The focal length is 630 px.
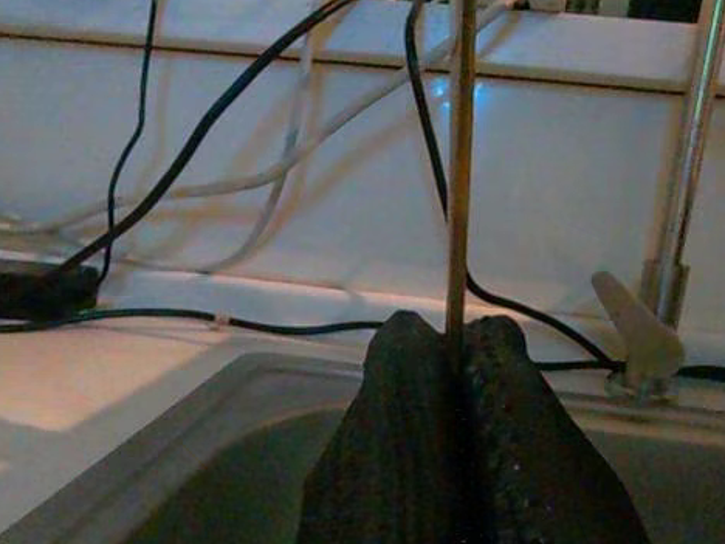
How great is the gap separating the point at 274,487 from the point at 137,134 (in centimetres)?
26.6

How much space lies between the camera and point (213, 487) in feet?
0.93

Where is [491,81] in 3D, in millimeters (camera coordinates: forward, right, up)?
(420, 88, 129)

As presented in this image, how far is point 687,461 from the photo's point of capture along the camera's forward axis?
1.139 feet

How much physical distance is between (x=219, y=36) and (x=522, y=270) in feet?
0.87

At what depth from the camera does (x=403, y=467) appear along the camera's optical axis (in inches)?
2.47

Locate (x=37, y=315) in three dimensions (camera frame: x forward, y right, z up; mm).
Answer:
(451, -226, -31)

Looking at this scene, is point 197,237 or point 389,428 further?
point 197,237

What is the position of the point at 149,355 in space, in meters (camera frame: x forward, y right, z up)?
(0.404, -0.135, -0.053)

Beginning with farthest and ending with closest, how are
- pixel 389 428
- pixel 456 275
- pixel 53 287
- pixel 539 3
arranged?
1. pixel 53 287
2. pixel 539 3
3. pixel 456 275
4. pixel 389 428

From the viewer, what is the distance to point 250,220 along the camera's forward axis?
0.47 m

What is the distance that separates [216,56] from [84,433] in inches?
10.61

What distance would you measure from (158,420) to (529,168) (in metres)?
0.28

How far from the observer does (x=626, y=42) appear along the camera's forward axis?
39.0 cm

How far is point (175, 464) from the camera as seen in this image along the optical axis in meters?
0.27

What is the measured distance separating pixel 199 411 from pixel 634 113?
1.086 ft

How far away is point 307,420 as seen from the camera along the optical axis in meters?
0.34

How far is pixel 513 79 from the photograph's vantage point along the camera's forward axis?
418mm

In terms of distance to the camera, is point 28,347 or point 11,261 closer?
point 28,347

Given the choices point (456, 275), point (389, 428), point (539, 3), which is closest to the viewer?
point (389, 428)

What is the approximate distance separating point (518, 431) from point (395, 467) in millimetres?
14

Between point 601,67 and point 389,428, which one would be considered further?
point 601,67

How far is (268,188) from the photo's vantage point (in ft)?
1.50
